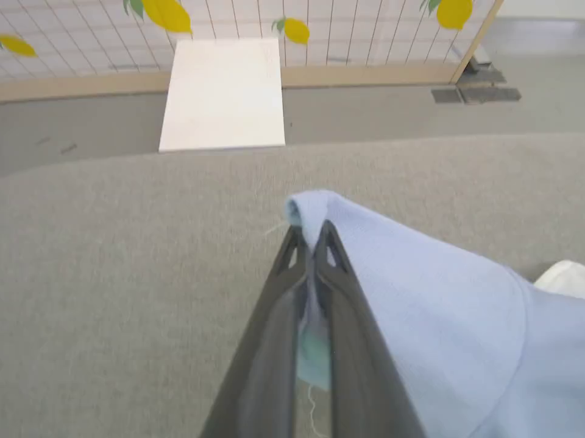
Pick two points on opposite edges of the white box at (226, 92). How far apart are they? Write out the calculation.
True size ≈ 22.5 cm
Edges: (167, 96), (282, 90)
Apparent size = √((282 − 167)² + (96 − 90)²) = 115 px
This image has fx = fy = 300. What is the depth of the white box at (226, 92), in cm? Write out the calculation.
Distance from the camera = focal length × true size ÷ apparent size = 300 × 22.5 ÷ 115 = 58.7 cm
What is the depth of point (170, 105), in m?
0.57
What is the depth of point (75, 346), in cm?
18.9
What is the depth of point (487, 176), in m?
0.26
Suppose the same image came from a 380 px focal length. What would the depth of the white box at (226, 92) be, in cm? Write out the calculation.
Distance from the camera = focal length × true size ÷ apparent size = 380 × 22.5 ÷ 115 = 74.3 cm
